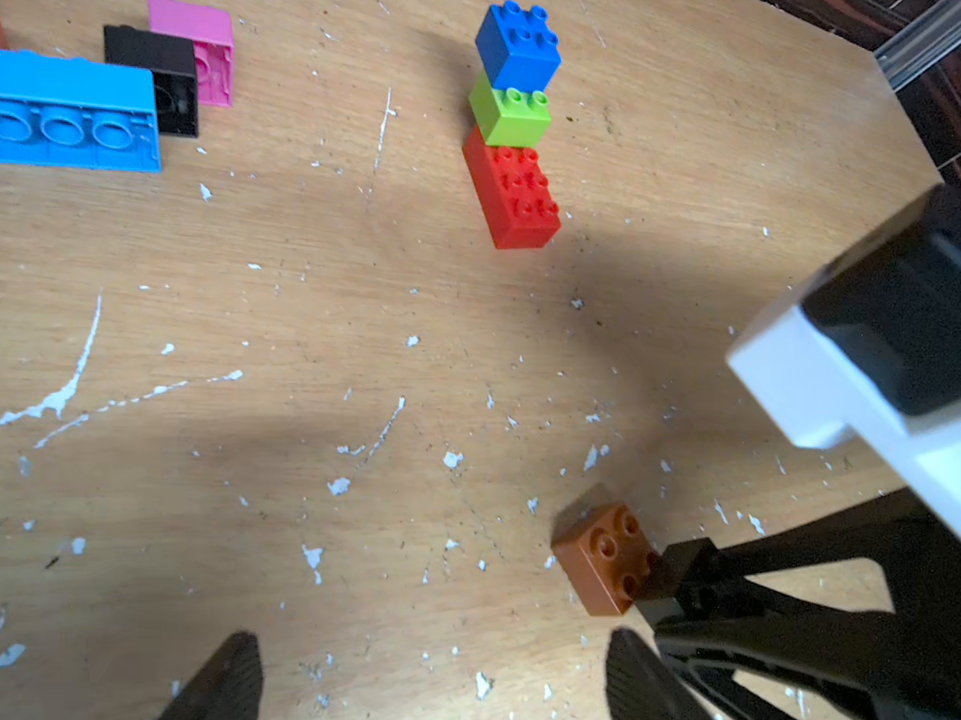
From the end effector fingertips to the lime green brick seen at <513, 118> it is 9.3 inches.
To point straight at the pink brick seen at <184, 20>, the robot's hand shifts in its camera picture up.
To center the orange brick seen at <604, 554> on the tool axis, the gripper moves 2.9 inches to the right and 2.7 inches down.
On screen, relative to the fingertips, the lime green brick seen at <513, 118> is higher.
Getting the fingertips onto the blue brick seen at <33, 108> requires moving 5.5 inches to the left, 3.2 inches up and 5.6 inches forward.
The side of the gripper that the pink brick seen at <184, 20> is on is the left.
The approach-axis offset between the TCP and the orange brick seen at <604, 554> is 3.5 inches.
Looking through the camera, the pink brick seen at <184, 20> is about 8.2 inches away.
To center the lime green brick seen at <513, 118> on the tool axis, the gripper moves 1.8 inches to the right and 3.0 inches up.
